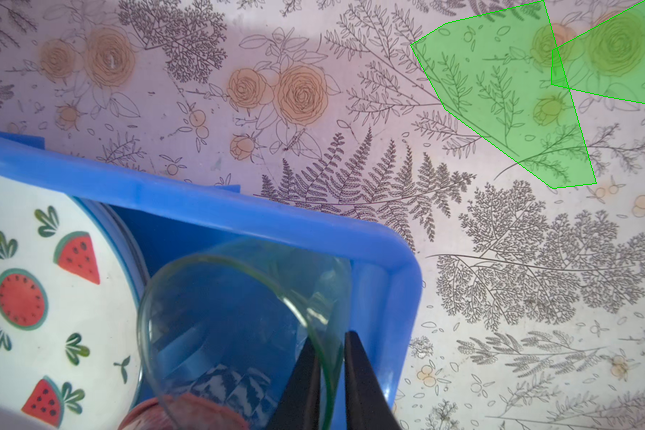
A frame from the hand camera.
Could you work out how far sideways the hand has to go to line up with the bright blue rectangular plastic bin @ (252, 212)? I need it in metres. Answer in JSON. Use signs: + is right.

{"right_m": -0.027}

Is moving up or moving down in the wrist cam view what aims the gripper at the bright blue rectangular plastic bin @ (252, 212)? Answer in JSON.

{"estimate": "up"}

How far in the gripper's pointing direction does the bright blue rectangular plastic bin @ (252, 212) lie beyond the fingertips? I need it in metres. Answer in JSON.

{"estimate_m": 0.016}

